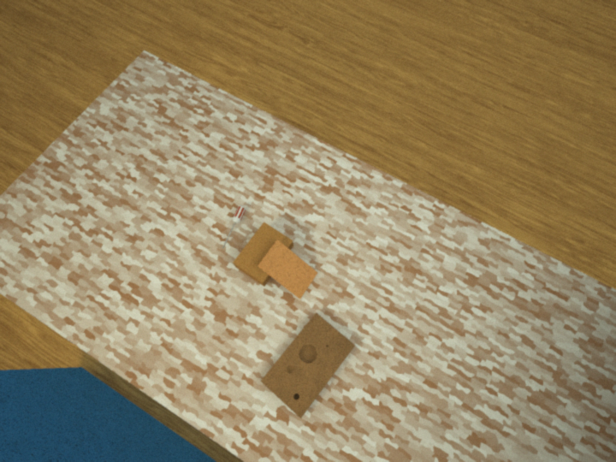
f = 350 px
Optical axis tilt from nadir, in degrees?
20°
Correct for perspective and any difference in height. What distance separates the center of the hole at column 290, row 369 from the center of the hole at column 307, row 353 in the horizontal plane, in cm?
4.6 cm
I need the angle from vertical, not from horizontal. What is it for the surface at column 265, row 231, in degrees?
90°
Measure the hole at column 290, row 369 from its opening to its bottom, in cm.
0.5 cm
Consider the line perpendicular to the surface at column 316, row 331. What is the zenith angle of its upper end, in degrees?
0°
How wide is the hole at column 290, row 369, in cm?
1.4 cm
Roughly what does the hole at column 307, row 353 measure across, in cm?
3.6 cm
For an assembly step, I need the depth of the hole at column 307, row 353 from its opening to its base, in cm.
0.8 cm
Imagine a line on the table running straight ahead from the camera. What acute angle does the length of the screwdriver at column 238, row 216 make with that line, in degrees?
16°
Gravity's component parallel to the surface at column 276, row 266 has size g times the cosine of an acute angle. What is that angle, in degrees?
62°
